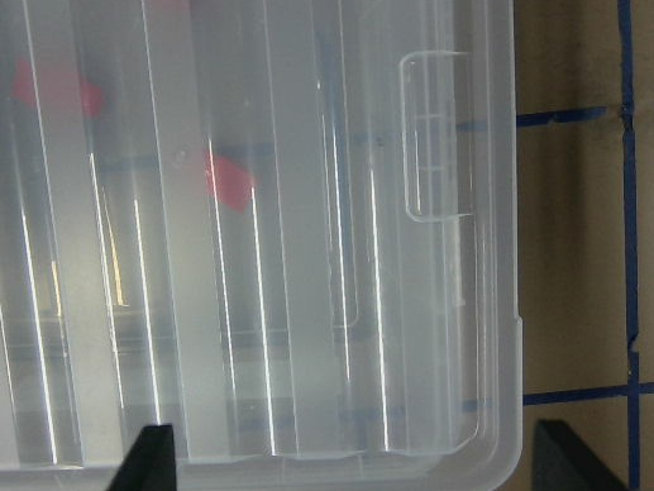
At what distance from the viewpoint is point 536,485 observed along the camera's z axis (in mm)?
148

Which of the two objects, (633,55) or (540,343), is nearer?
(633,55)

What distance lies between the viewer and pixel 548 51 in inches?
18.36

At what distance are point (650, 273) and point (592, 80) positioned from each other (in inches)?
6.71

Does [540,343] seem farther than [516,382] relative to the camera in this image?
Yes

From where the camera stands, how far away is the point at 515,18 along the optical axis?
1.514 ft

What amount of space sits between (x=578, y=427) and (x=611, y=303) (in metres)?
0.12

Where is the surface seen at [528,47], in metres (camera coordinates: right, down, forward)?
(0.161, -0.159, 0.466)

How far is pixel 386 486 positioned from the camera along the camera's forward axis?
329mm

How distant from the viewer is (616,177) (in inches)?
19.14

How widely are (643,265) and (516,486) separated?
0.22 metres

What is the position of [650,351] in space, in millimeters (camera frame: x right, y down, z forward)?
(279, 91, 514)

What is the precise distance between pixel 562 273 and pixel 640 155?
116 mm

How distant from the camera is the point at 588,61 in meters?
0.47

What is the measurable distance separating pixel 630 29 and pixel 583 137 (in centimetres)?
9.1

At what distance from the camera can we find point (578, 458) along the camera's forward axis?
0.419 feet

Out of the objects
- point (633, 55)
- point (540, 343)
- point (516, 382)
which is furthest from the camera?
point (540, 343)

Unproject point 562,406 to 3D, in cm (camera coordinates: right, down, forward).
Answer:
(20.5, 14.1, 52.3)

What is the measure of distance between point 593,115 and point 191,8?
33.0 cm

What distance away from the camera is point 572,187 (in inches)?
19.18

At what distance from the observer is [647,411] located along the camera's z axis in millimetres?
525

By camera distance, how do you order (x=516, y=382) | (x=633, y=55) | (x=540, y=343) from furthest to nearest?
1. (x=540, y=343)
2. (x=633, y=55)
3. (x=516, y=382)

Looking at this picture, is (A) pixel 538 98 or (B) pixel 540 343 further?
(B) pixel 540 343
